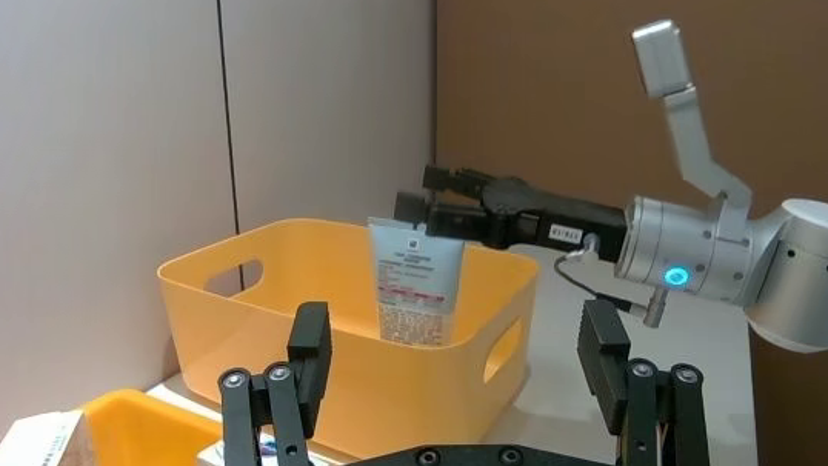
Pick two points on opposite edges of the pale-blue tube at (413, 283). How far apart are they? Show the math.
Real span ≈ 6.5 cm
Edge pixels: (375, 280), (459, 288)
Span in pixels = √((459 − 375)² + (288 − 280)²) = 84 px
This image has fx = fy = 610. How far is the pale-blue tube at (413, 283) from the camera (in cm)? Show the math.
Depth = focal length × real span / span in pixels = 610 × 6.5 / 84 = 47.2 cm
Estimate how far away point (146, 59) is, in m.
0.506
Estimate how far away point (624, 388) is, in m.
0.158
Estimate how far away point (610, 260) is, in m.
0.393
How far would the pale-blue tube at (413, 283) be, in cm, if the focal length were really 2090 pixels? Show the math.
Depth = focal length × real span / span in pixels = 2090 × 6.5 / 84 = 161.7 cm
